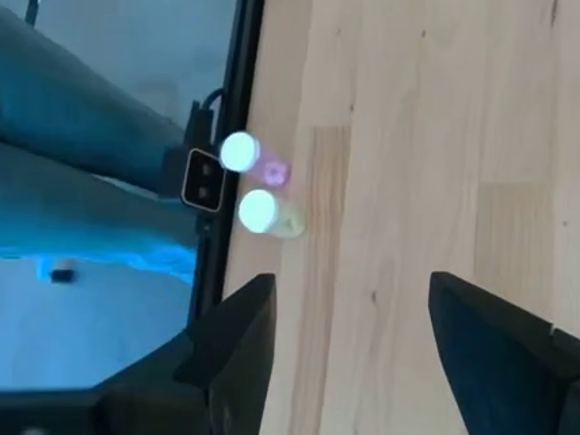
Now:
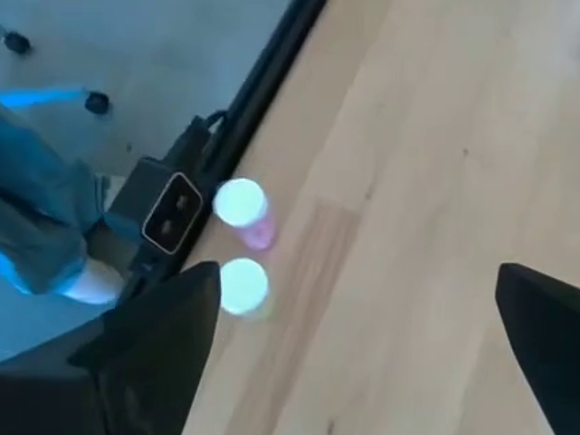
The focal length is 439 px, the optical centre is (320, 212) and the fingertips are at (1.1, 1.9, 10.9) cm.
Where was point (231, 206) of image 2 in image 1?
[232, 157]
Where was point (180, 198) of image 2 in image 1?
[204, 167]
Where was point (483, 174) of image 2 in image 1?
[442, 48]
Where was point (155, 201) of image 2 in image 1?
[184, 175]
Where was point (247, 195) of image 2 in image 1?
[242, 146]
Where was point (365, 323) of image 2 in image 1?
[377, 211]
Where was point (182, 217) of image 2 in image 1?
[212, 181]
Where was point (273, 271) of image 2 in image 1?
[295, 196]
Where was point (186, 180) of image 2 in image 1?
[202, 152]
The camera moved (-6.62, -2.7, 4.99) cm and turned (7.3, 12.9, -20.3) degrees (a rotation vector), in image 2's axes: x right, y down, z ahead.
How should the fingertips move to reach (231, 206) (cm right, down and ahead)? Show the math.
Match in image 1: (232, 157)
Lens distortion: small
With the camera's turn undone = (232, 157) rotated by (-7.3, -12.9, 20.3) degrees = (143, 164)
Disparity in x = 143 − 231 = -88 px
Pixels from centre = 143 − 320 = -177 px
Depth = (focal length × move right − pixels from centre × move ahead) ÷ disparity = (439 × (-6.62) − (-177) × 4.99) ÷ (-88) = (-2906.18 − (-883.23)) ÷ (-88) = -2022.95 ÷ (-88) = 23.0 cm
Right of the camera = (x − centre x) × depth ÷ focal length = (231 − 320) × 23.0 ÷ 439 = -4.7 cm
Down from the camera = (y − centre y) × depth ÷ focal length = (206 − 212) × 23.0 ÷ 439 = -0.3 cm
From the fingertips = (right, down, depth) − fingertips = (-4.7, -0.3, 23.0) − (1.1, 1.9, 10.9) = (-5.8, -2.2, 12.1) cm
Between the fingers? no
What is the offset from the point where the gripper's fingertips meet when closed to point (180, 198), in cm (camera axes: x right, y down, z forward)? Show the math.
Match in image 1: (204, 167)
Lens distortion: small
With the camera's turn undone = (204, 167) rotated by (-7.3, -12.9, 20.3) degrees = (109, 162)
Disparity in x = 109 − 180 = -71 px
Pixels from centre = 109 − 320 = -211 px
Depth = (focal length × move right − pixels from centre × move ahead) ÷ disparity = (439 × (-6.62) − (-211) × 4.99) ÷ (-71) = (-2906.18 − (-1052.89)) ÷ (-71) = -1853.29 ÷ (-71) = 26.1 cm
Right of the camera = (x − centre x) × depth ÷ focal length = (180 − 320) × 26.1 ÷ 439 = -8.3 cm
Down from the camera = (y − centre y) × depth ÷ focal length = (198 − 212) × 26.1 ÷ 439 = -0.8 cm
From the fingertips = (right, down, depth) − fingertips = (-8.3, -0.8, 26.1) − (1.1, 1.9, 10.9) = (-9.4, -2.7, 15.2) cm
Between the fingers? no
